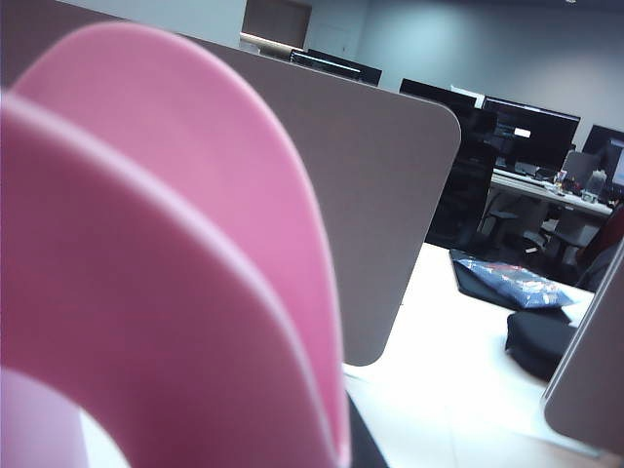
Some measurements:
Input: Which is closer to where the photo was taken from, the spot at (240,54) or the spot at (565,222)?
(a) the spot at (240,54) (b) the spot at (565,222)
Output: (a)
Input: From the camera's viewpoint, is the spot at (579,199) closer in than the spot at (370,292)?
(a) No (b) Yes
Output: (a)
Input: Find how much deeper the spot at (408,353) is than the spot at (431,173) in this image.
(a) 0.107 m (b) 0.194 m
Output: (b)
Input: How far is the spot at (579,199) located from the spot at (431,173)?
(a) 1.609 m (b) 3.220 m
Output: (b)
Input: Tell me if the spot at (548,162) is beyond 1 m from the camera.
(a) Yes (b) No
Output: (a)
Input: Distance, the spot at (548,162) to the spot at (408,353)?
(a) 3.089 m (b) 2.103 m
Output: (a)
